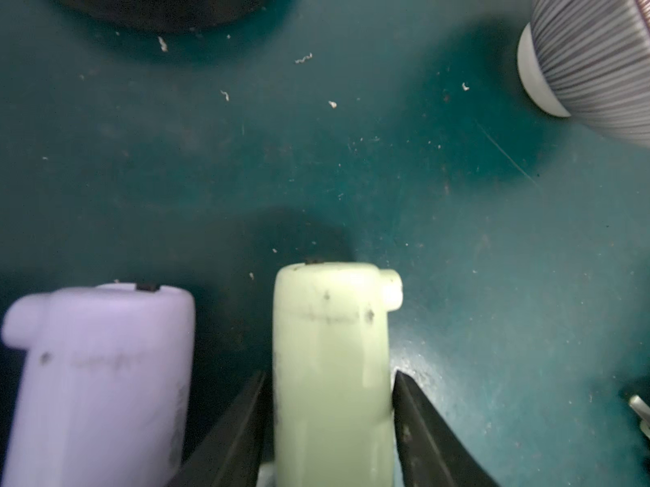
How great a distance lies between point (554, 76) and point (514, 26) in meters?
0.05

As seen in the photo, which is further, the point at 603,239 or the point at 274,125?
the point at 603,239

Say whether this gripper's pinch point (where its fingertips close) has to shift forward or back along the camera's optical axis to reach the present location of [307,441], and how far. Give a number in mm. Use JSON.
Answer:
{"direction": "back", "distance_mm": 24}

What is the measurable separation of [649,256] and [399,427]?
0.530ft

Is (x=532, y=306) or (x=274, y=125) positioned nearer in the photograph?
(x=274, y=125)

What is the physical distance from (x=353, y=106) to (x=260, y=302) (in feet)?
0.26

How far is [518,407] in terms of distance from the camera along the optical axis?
0.12m

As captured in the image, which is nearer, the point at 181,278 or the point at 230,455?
the point at 230,455

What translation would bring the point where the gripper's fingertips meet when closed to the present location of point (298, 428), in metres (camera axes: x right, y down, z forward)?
(-0.009, -0.002, -0.023)

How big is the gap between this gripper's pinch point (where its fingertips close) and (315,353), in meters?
0.03

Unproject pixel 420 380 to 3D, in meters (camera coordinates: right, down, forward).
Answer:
(0.039, 0.053, 0.114)

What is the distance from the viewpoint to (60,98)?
8.9cm

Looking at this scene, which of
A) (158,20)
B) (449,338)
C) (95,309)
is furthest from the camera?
(449,338)

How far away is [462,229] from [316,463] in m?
0.10

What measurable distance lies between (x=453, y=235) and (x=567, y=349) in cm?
7.8

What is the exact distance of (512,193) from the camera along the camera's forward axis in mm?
123

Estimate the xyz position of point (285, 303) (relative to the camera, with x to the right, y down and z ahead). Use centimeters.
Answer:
(-1.1, 1.5, 7.7)

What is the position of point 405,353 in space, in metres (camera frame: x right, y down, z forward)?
(0.033, 0.042, 0.112)

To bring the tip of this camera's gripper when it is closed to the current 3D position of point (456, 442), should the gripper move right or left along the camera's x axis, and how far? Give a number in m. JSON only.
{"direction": "right", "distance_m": 0.029}

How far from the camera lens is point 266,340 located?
10.2cm

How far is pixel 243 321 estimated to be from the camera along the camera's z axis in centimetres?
10.0

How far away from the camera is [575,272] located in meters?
0.13

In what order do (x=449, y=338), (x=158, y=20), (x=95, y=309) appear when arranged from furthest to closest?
(x=449, y=338), (x=158, y=20), (x=95, y=309)

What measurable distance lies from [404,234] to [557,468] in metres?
0.13

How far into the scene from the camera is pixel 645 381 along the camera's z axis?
0.451ft

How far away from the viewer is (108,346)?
63 millimetres

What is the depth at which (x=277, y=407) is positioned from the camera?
3.08 inches
